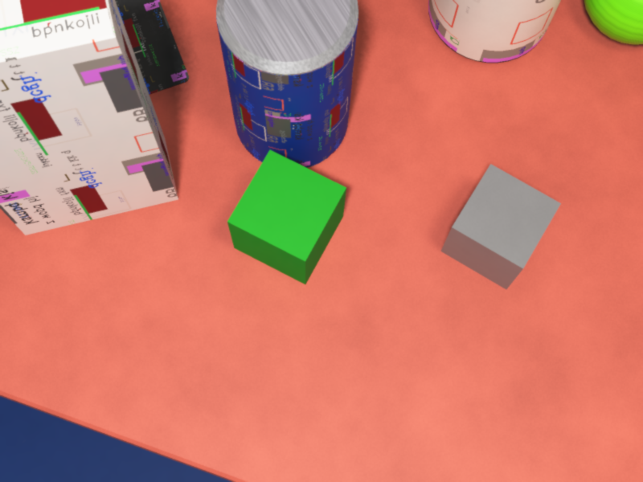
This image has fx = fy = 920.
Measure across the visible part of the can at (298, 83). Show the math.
Real size: about 6.2 cm
Endpoints: (227, 83), (351, 83)
Size in the image = 351 - 227 = 124 px
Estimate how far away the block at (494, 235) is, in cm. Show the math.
Real size: about 5.6 cm
Endpoints: (474, 270), (525, 183)
Size in the image = sqrt((525 - 474)^2 + (270 - 183)^2) = 101 px
Distance from the camera = focal length * real size / size in the image = 920 * 5.6 / 101 = 51.0 cm
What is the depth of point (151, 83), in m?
0.54
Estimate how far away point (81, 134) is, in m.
0.42
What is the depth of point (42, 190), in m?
0.46
